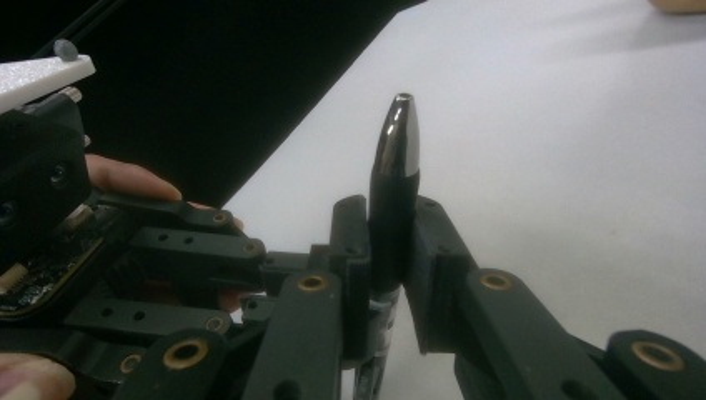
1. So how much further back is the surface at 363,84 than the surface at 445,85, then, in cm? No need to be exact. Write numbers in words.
Thirteen centimetres.
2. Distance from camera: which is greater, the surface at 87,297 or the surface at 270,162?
The surface at 270,162.
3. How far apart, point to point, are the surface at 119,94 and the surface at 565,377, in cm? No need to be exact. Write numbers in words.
Seventy-eight centimetres.
